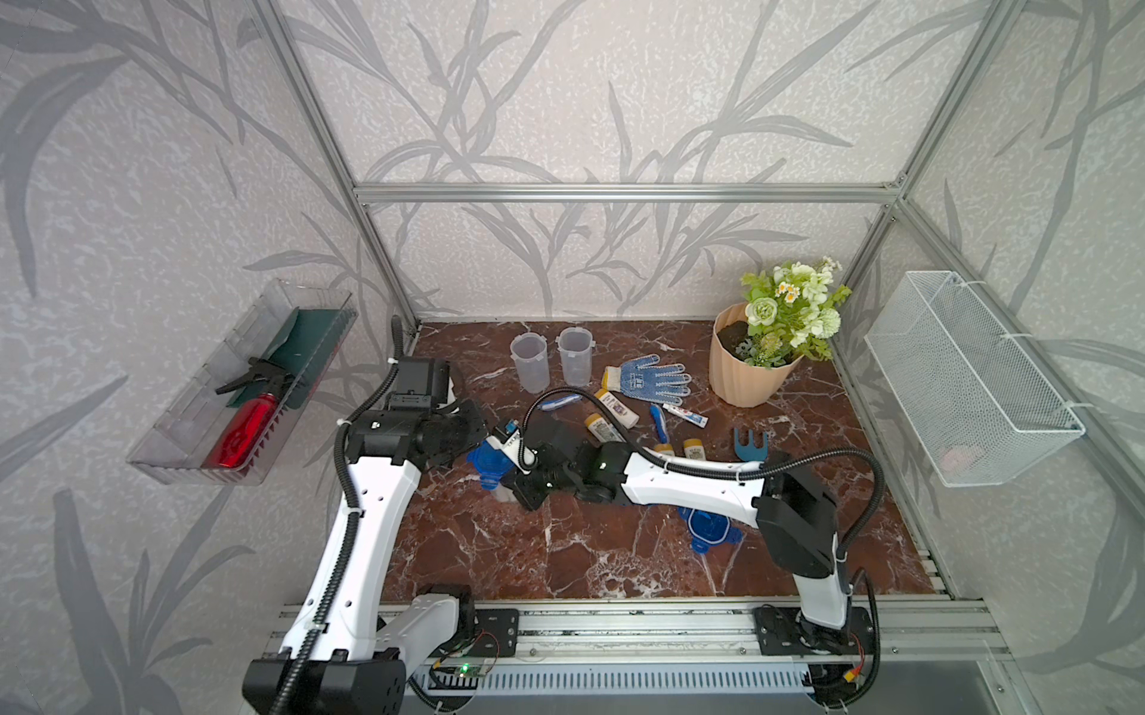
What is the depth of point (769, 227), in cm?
106.1
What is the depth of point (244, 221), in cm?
69.6
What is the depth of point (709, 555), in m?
0.837
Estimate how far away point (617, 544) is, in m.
0.850
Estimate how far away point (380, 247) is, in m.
1.052
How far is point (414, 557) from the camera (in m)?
0.836
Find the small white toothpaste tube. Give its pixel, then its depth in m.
(702, 422), 1.016 m
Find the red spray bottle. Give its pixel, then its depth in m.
(240, 432), 0.597 m
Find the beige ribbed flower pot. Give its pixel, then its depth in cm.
(740, 383), 95.2 cm
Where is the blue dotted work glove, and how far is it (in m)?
(666, 383), 1.089 m
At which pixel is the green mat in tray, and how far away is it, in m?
(299, 357), 0.722 m
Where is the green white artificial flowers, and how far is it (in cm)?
(794, 304), 85.6 cm
